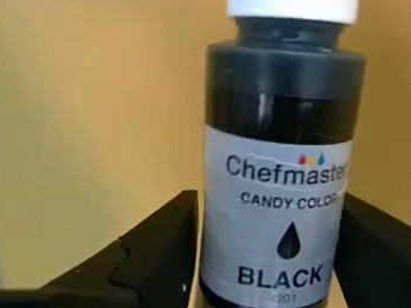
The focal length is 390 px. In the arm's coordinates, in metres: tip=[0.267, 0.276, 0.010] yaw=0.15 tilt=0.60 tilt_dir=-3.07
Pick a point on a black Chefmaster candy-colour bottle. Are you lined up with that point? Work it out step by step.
Black Chefmaster candy-colour bottle: at (278, 171)
Going straight down, the gripper lands at: (273, 214)
Offset right in the image ≈ 0.014 m
Offset up in the image ≈ 0.023 m
Image right, in the arm's axes = (cos(yaw), sin(yaw)) = (cos(0.15), sin(0.15)) = (0.989, 0.149)
Image up, in the arm's axes = (-sin(yaw), cos(yaw)) = (-0.149, 0.989)
Move = offset right × image right + offset up × image up = 0.014 × (0.989, 0.149) + 0.023 × (-0.149, 0.989) = (0.010, 0.025) m
Goal = tip + move = (0.267, 0.276) + (0.010, 0.025) = (0.277, 0.301) m
Length of the move = √(0.010² + 0.025²) = 0.027 m
Lined up (within 0.02 m)? 0.027 ≥ 0.02, so no
